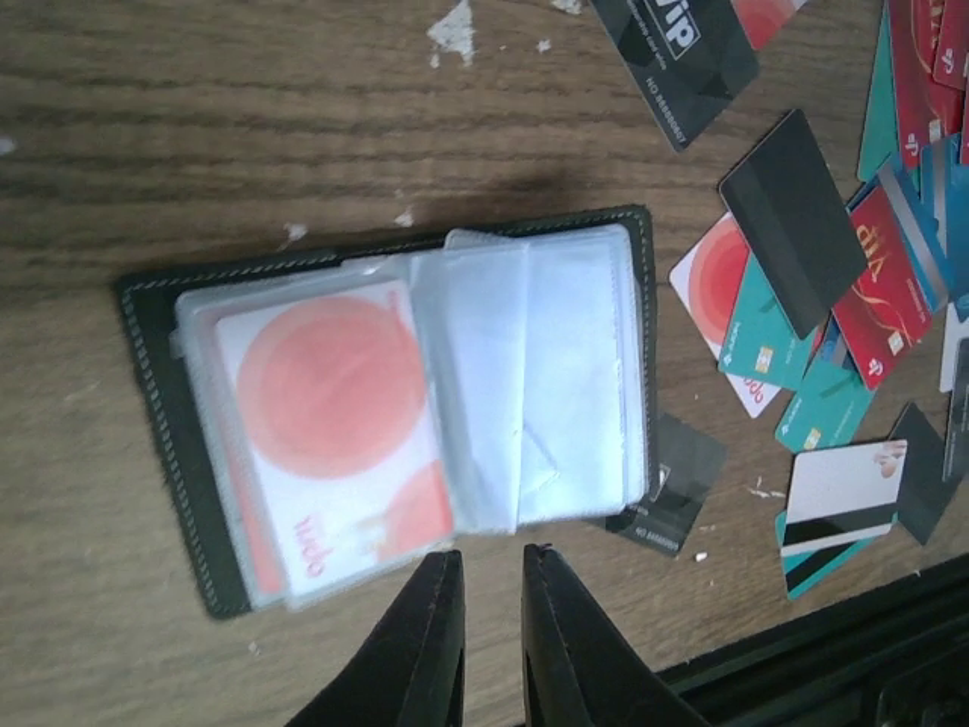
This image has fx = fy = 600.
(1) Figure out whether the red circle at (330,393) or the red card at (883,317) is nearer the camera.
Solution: The red circle.
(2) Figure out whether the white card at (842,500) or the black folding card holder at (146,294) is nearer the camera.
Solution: The black folding card holder.
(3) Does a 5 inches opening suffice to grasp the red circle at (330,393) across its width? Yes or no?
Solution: Yes.
